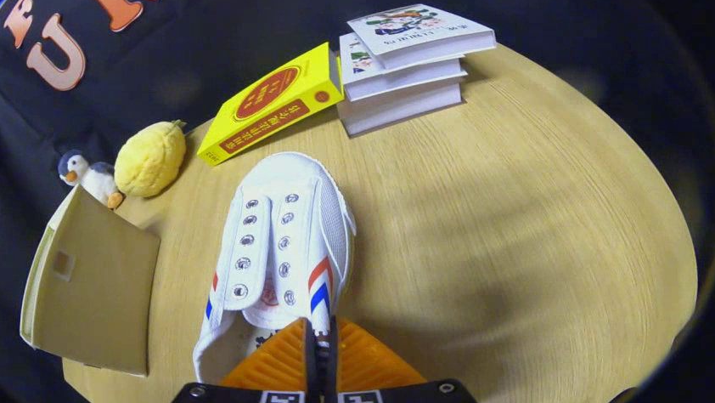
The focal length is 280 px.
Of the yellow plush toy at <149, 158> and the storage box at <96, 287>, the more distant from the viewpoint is the yellow plush toy.
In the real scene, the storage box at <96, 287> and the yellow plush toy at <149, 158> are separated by 28 cm, point to point.
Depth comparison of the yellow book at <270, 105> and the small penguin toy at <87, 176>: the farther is the small penguin toy.
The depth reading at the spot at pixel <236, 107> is 41 cm.
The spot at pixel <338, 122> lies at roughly 37 cm from the camera.
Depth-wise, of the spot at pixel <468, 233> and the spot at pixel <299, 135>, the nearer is the spot at pixel <468, 233>.
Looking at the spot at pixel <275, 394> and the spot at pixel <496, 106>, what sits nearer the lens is the spot at pixel <275, 394>.
